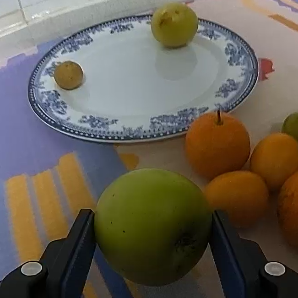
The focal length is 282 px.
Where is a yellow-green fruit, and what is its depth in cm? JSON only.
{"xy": [174, 24], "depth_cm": 25.9}
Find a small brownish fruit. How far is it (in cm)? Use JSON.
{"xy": [68, 75], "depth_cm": 23.9}
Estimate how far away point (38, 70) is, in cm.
26.4
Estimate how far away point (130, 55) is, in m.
0.284
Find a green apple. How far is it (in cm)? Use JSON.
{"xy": [153, 226], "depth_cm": 9.2}
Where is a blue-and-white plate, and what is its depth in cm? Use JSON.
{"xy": [128, 88], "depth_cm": 24.2}
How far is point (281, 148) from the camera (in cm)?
14.9
